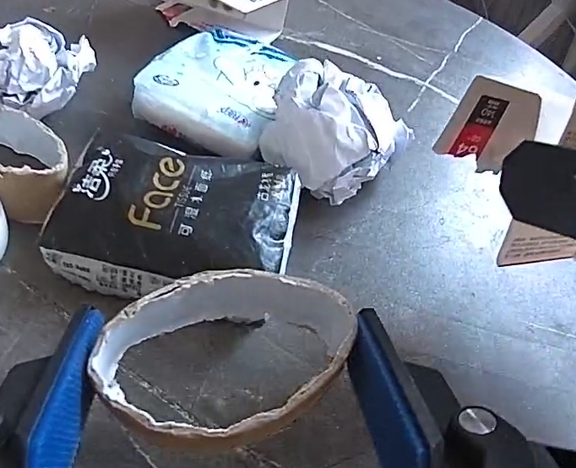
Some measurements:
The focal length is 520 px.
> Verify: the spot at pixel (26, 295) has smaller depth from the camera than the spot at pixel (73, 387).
Nope
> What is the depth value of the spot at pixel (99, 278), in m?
0.147
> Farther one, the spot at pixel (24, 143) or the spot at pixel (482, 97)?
spot at pixel (24, 143)
